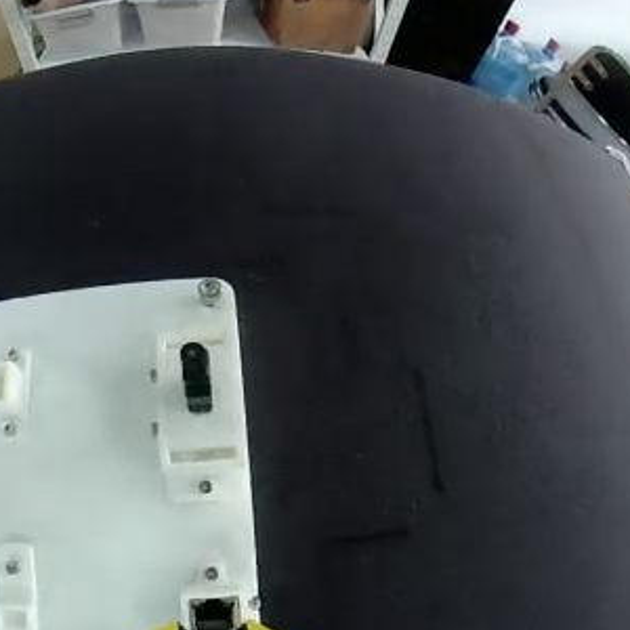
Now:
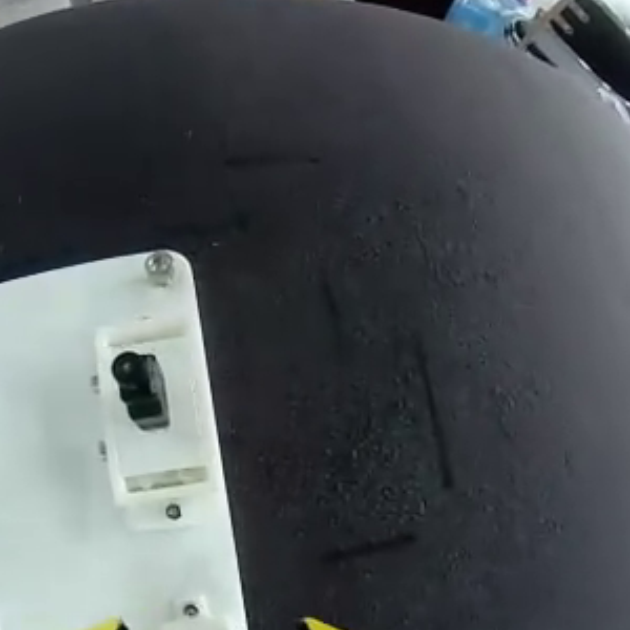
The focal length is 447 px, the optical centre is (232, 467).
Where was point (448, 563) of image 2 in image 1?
[436, 559]
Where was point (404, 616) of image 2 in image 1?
[392, 601]
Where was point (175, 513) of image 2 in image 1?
[206, 488]
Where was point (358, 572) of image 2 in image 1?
[356, 558]
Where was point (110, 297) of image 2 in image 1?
[167, 310]
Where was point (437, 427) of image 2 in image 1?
[431, 441]
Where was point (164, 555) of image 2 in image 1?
[194, 524]
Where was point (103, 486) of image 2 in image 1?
[151, 459]
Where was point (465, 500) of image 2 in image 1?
[452, 505]
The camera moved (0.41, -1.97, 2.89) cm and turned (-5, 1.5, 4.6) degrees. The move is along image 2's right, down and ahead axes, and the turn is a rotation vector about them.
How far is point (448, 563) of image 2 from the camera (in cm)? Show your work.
Match in image 1: (436, 559)
Lens distortion: too large to triangulate
Depth by eye: about 15.6 cm
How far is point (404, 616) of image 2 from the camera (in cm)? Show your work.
Match in image 1: (392, 601)
Lens distortion: too large to triangulate
Depth by eye: about 15.4 cm
